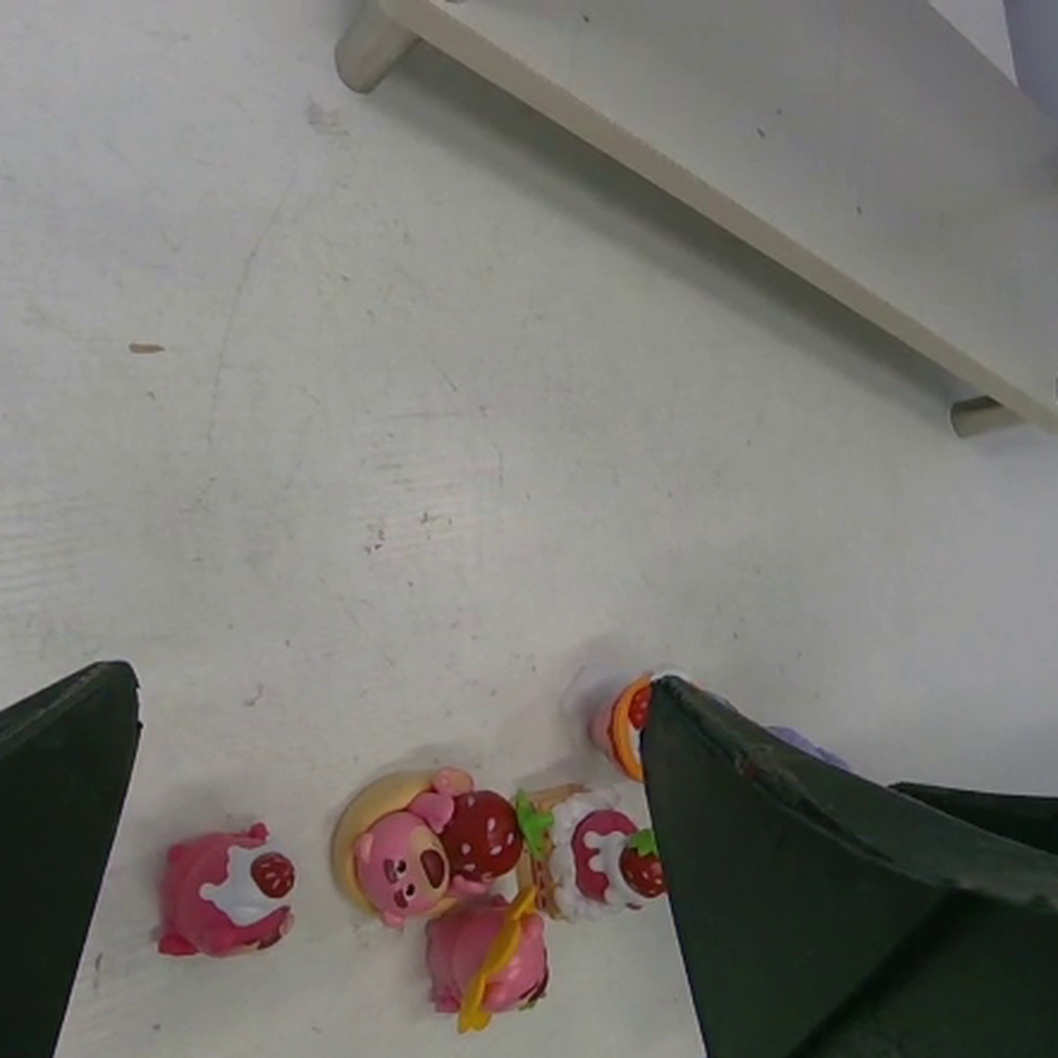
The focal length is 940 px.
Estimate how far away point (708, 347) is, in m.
0.49
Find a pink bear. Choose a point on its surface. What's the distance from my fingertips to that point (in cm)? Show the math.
Where the fingertips would meet: pixel (386, 692), depth ~ 14.9 cm
Pink bear: pixel (228, 882), depth ~ 27.6 cm
Forward = object depth - fingertip depth = 27.6 - 14.9 = 12.7 cm
Right of the fingertips ~ -5.1 cm
Down from the fingertips ~ 7.1 cm
Straight-line distance = sqrt(forward**2 + right**2 + down**2) = sqrt(12.7**2 + (-5.1)**2 + 7.1**2) = 15.4 cm
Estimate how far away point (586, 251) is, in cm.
45.0
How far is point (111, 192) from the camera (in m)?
0.33
